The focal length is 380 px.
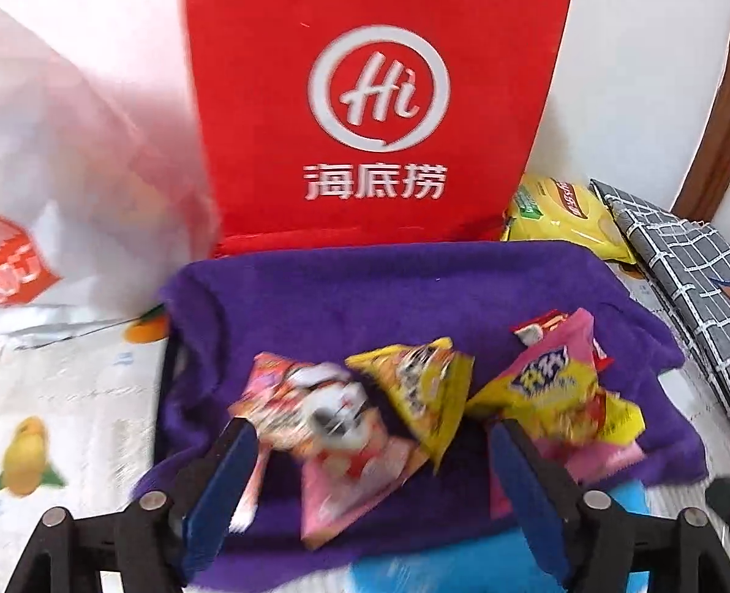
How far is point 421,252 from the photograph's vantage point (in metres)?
0.283

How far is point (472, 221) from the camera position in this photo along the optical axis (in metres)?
0.279

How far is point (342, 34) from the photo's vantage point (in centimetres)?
17.3

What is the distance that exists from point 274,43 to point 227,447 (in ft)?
0.651

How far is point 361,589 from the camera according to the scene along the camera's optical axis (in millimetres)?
111

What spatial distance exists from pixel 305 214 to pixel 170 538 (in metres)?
0.228

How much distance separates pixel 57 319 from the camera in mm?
224

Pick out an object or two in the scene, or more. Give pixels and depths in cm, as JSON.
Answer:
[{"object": "purple towel", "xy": [381, 291], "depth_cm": 28.8}, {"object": "yellow snack packet", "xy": [422, 385], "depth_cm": 18.8}]

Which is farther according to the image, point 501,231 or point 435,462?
point 501,231

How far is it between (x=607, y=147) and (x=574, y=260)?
0.235 meters

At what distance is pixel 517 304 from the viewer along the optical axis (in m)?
0.289

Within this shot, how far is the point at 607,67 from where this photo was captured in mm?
310

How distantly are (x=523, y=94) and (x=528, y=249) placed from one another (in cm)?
13.5

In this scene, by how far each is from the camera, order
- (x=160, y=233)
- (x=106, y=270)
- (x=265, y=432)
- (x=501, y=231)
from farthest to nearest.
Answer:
(x=501, y=231)
(x=160, y=233)
(x=106, y=270)
(x=265, y=432)

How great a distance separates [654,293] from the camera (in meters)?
0.325

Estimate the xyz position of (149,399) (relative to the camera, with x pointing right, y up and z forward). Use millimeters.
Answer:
(-147, -67, 219)

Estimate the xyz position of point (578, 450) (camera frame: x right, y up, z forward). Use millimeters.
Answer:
(117, -83, 170)

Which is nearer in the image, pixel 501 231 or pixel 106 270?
pixel 106 270
